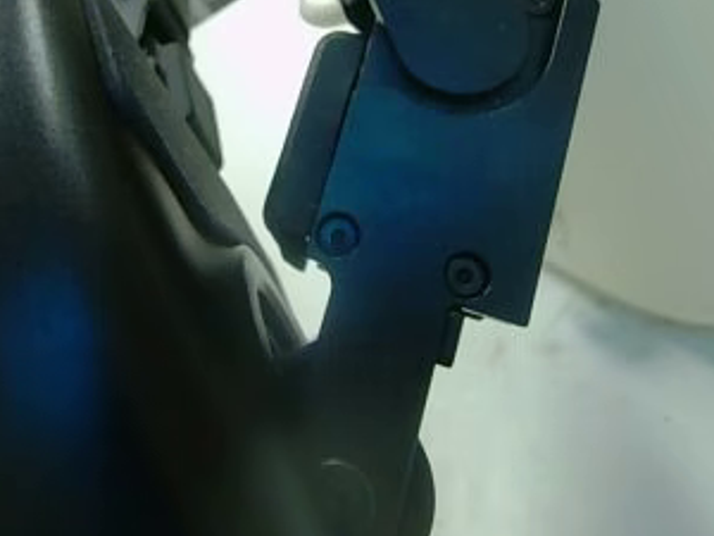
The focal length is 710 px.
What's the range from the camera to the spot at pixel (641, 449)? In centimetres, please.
16.6 cm
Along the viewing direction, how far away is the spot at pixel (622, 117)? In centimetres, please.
12.9 cm
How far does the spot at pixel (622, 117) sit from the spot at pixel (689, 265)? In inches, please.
1.6 in
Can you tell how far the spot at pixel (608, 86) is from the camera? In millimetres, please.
125 mm
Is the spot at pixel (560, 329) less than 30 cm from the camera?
Yes
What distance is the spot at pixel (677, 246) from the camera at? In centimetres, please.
14.9 cm
